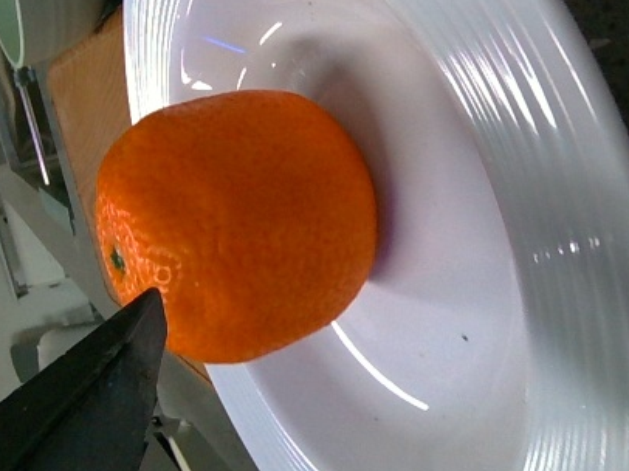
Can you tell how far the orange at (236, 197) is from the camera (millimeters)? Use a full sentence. The z-distance from the camera to the orange at (236, 197) is 142 millimeters.
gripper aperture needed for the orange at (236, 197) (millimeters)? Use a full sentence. The orange at (236, 197) is approximately 69 millimeters in width.
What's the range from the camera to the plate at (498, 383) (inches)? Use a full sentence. The range from the camera to the plate at (498, 383) is 5.7 inches.
